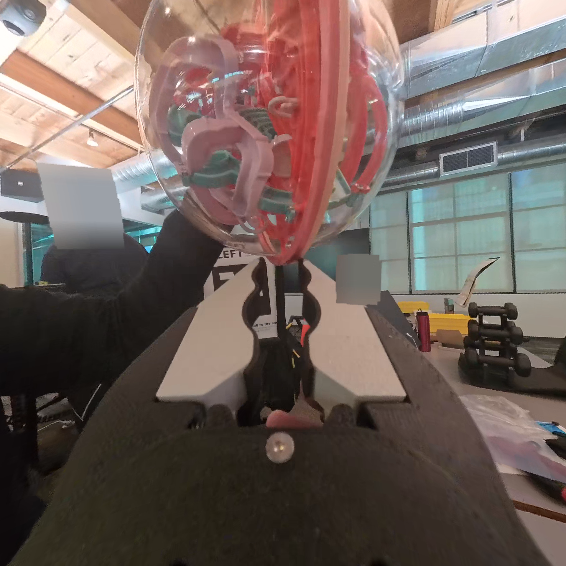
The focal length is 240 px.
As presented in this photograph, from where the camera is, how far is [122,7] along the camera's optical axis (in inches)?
79.00

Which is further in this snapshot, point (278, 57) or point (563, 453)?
point (563, 453)

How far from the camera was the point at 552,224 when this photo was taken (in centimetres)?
377.3

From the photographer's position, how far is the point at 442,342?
137.4 centimetres

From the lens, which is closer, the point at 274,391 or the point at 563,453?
the point at 563,453

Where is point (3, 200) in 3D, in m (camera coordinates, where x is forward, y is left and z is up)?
(4.084, 4.808, 1.427)

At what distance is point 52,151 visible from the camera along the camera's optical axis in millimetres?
3643

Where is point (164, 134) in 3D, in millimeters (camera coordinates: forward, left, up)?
(108, 54, 68)

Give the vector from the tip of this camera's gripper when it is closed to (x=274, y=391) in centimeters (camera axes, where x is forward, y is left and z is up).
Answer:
(114.5, 5.0, -60.7)

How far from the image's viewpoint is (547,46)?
1.835 m

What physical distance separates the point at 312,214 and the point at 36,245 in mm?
4824

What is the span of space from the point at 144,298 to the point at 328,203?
0.364 m

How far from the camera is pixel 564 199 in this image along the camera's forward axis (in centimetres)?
370.8

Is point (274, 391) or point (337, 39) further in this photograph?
point (274, 391)

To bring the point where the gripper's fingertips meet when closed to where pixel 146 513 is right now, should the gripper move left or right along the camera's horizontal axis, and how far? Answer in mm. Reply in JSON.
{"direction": "left", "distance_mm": 24}

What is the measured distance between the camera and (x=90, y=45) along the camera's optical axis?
226.9 centimetres

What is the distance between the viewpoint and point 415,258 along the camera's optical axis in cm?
464.8

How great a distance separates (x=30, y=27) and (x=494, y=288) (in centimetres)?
610.1

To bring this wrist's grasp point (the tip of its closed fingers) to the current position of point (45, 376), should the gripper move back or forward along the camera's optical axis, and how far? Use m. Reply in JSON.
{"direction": "forward", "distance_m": 0.184}

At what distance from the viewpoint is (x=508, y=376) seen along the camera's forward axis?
33.04 inches

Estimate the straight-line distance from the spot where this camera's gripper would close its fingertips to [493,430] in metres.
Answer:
0.714

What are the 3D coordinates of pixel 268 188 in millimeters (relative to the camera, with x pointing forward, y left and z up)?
(100, 6, 40)

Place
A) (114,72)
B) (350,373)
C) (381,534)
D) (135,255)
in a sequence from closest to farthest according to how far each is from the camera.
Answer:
(381,534) < (350,373) < (135,255) < (114,72)

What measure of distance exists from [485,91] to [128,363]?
142.54 inches

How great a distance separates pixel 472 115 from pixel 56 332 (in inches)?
142.01

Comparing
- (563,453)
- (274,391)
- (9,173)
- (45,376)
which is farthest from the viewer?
(9,173)

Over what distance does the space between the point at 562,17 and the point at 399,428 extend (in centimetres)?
310.8
